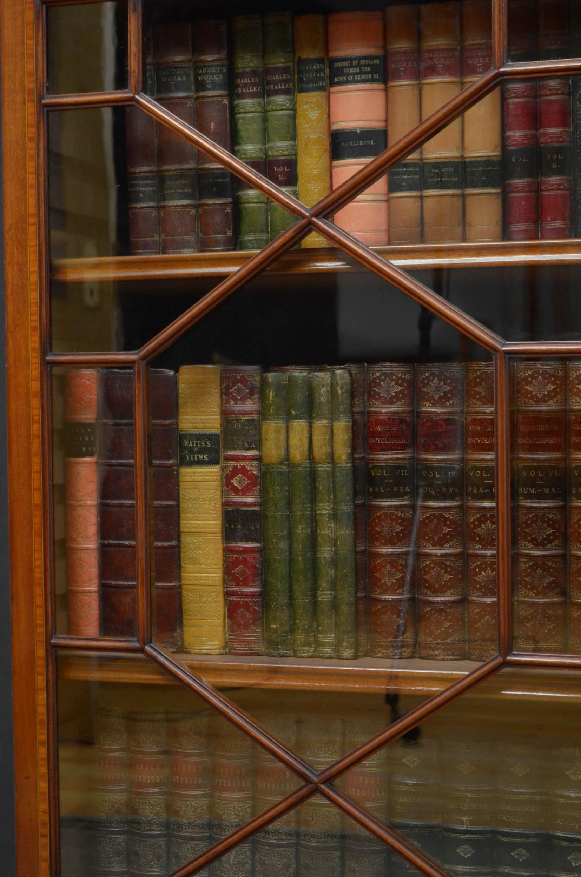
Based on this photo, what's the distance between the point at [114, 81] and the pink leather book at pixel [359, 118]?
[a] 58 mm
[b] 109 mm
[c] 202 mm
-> c
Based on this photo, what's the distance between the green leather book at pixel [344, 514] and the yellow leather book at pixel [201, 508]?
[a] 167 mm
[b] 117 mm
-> b
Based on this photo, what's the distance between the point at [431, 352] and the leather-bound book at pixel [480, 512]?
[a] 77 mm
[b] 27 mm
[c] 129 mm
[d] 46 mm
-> c
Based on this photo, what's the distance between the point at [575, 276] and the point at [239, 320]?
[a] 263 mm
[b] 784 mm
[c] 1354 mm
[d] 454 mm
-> a
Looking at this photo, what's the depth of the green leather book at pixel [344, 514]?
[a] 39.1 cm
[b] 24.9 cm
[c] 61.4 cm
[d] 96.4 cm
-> d
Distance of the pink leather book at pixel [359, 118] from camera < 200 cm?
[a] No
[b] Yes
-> b
